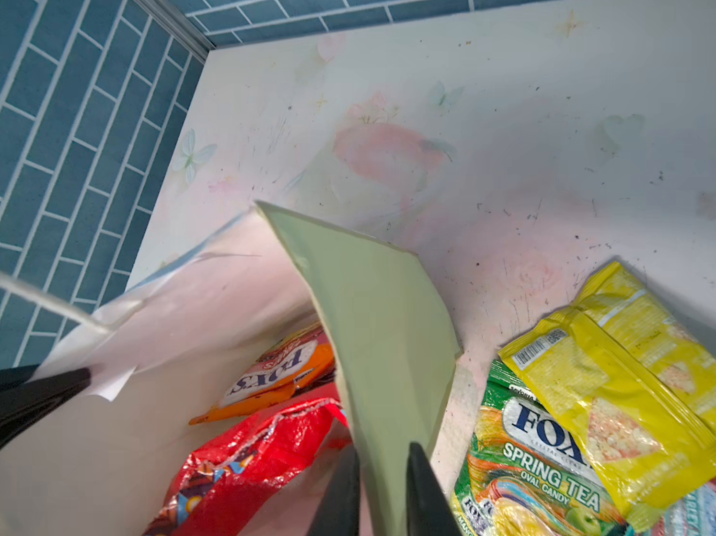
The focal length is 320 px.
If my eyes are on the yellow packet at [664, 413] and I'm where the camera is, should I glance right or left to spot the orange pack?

left

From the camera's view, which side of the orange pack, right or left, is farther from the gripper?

left

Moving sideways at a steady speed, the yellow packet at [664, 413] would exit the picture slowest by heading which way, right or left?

left

